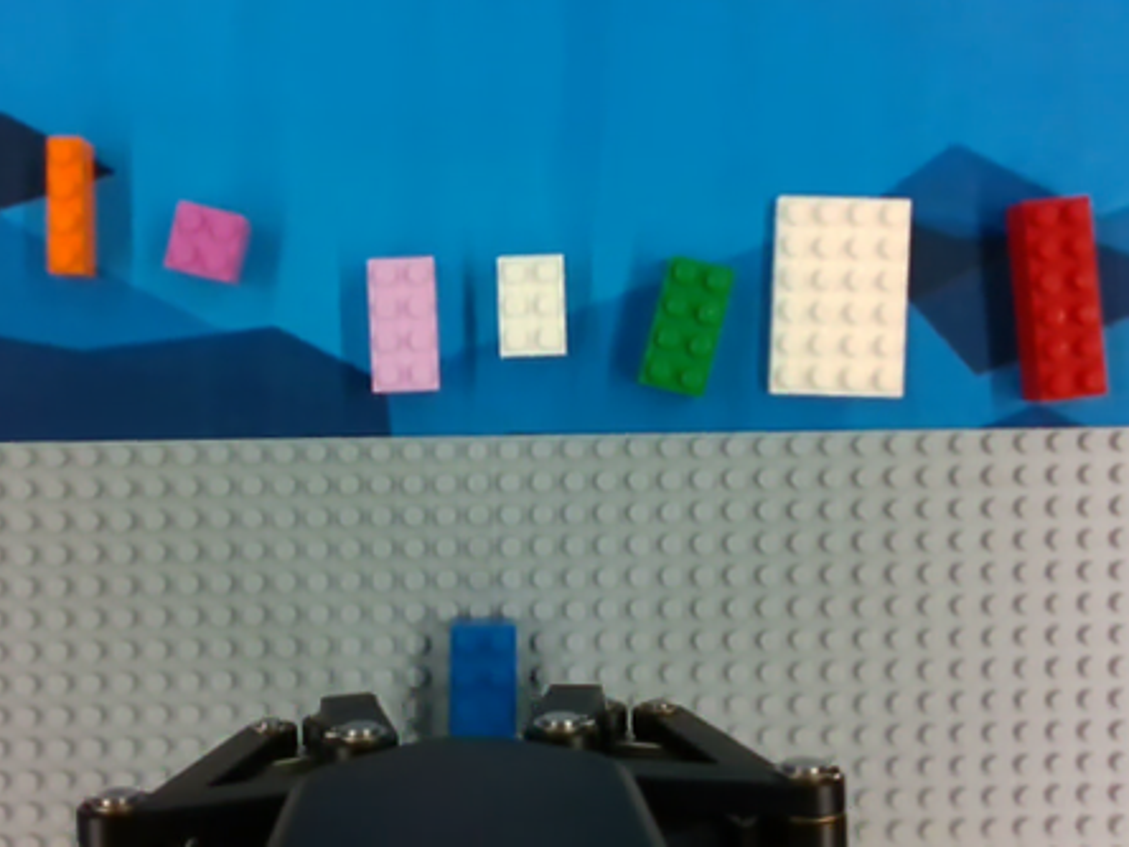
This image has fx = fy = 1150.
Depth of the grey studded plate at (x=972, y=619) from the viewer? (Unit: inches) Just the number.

11.4

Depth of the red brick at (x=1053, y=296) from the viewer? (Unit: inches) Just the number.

11.0

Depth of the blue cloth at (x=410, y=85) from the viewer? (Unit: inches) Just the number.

11.3

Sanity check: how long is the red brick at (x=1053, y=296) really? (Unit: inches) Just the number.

1.9

